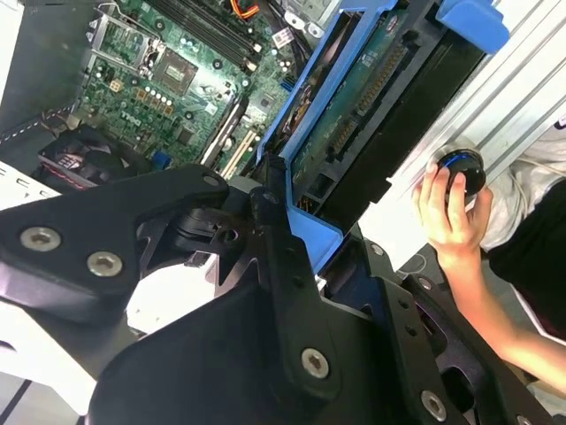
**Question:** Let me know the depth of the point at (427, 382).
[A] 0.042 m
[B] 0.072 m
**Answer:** [B]

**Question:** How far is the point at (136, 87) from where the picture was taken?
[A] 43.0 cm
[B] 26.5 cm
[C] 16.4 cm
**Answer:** [A]

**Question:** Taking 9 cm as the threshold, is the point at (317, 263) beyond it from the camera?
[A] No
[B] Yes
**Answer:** [B]

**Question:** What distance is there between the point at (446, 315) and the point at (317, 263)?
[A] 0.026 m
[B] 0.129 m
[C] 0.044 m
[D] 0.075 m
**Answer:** [C]

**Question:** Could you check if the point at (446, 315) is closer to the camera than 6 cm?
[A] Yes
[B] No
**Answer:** [B]

